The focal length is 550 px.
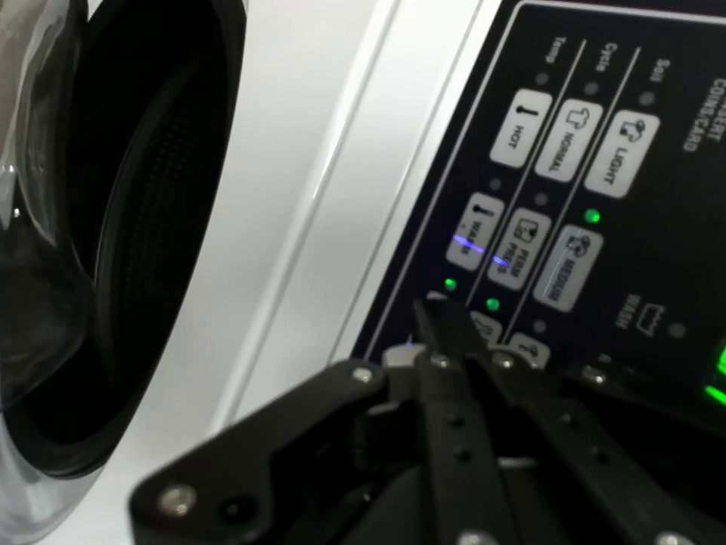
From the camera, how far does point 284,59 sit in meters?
0.25

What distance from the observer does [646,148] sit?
15.4 centimetres

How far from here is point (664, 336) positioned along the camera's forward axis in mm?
146

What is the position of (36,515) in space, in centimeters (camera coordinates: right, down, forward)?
(-23.3, 17.4, 38.6)

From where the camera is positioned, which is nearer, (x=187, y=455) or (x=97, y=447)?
(x=187, y=455)

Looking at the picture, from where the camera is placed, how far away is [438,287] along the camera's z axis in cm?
18.2

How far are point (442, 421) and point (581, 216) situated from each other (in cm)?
8.9

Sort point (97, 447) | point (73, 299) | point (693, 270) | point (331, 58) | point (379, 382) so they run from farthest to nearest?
1. point (73, 299)
2. point (97, 447)
3. point (331, 58)
4. point (693, 270)
5. point (379, 382)

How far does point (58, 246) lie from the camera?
420 millimetres

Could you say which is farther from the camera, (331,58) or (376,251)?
(331,58)

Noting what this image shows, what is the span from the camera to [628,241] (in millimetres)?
153

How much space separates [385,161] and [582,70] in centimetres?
6.9

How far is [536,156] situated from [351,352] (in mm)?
89

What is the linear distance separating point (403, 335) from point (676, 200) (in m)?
0.09

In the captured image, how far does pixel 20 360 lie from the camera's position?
383 mm

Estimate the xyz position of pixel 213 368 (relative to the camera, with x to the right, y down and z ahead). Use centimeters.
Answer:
(-6.7, 4.3, 24.4)

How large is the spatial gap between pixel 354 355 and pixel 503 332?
0.05m

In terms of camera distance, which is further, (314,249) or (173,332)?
(173,332)

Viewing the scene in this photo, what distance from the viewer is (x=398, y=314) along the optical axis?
18.8cm

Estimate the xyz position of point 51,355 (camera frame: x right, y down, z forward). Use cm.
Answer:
(-24.0, 6.4, 41.5)

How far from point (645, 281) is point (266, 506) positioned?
114mm

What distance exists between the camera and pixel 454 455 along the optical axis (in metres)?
0.09

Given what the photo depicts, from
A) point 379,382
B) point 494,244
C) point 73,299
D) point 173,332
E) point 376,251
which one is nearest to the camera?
point 379,382
